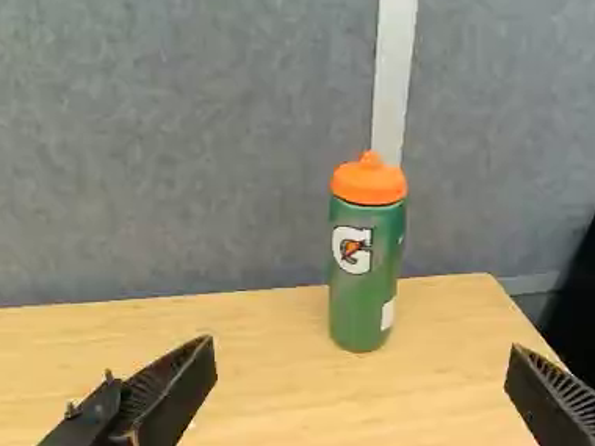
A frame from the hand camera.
[request] Measure the straight-line distance from the green bottle at (368, 265) to point (370, 57). Report lengths in centimetres.
[reply] 24.0 cm
[request] Can you tell how far the partition at (143, 94) is from the camera in centimetres?
[reply] 44.5 cm
[request] closer to camera: point (370, 57) or the green bottle at (368, 265)?
[reply] the green bottle at (368, 265)
[request] need distance point (306, 262) to the partition at (143, 94)
Report lengths in centimetres.
[reply] 28.1 cm
[request] What depth does the camera see point (591, 293) at in centimetres?
[reply] 52.8 cm
[request] What distance is point (14, 327) from the camera at in centimetres?
[reply] 49.2 cm
[request] How far into the scene is point (282, 334), counting from the camera in centimetres?
[reply] 45.3 cm
